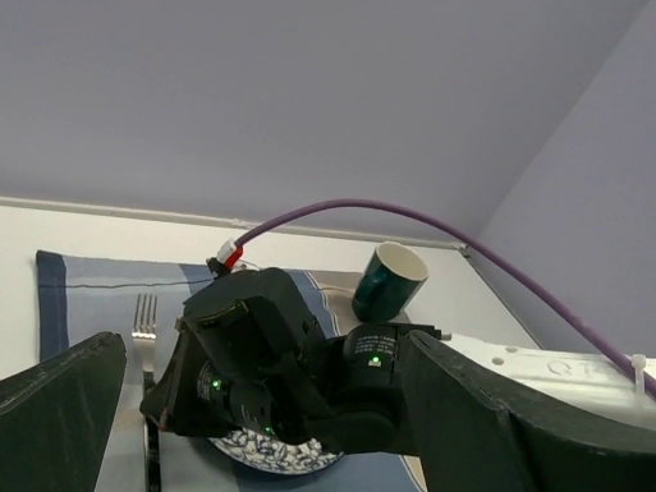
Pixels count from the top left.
To bring the tool in line with the fork at (152,472), nudge it left.
Ignoring sideways offset, the fork at (152,472) is ahead of the fingertips along the gripper's axis by 2.9 in.
